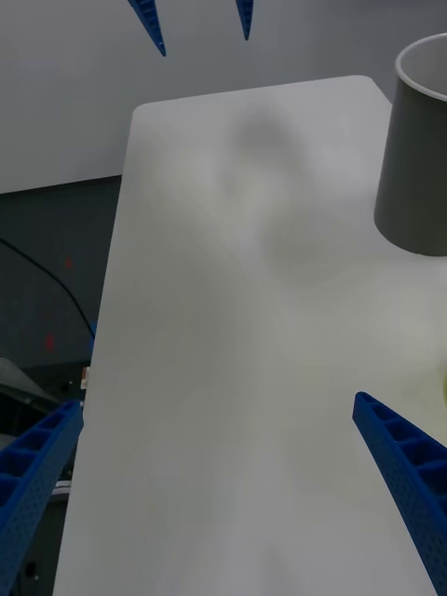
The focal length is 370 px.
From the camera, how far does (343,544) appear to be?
13.28 inches

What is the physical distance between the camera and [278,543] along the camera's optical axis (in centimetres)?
34.2

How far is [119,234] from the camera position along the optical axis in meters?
0.627

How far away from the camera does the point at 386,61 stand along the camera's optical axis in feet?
5.524

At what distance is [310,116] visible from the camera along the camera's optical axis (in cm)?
82.6

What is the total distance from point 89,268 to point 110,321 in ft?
4.133

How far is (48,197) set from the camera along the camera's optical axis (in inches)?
80.48

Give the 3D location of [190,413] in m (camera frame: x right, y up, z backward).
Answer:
(-0.034, -0.132, -0.426)

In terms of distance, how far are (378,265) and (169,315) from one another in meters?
0.315

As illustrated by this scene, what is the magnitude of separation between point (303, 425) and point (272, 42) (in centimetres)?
172.6

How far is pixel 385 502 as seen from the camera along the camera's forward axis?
355 millimetres

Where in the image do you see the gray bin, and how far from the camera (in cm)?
(415, 149), 43.9 cm

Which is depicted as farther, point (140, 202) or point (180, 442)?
point (140, 202)

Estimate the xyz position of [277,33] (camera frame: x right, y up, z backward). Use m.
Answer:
(0.249, 1.146, -1.552)

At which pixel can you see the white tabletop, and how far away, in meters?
[242, 372], 0.456 meters

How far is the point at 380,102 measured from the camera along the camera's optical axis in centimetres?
83.2

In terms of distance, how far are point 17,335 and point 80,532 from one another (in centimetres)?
134.1

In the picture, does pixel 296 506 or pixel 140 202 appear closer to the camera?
pixel 296 506

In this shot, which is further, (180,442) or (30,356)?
(30,356)
